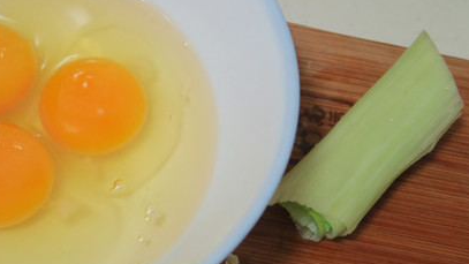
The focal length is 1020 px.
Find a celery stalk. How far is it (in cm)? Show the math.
Position in the image: (372, 145)
Endpoints: (296, 226), (444, 62)
Apparent size = sqrt((444 - 296)**2 + (226 - 62)**2) = 221 px
Actual size ~ 7.9 cm
Distance = focal length * actual size / apparent size = 1020 * 7.9 / 221 = 36.5 cm
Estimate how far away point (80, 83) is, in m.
0.377
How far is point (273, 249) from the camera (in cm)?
36.0
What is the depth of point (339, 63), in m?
0.393
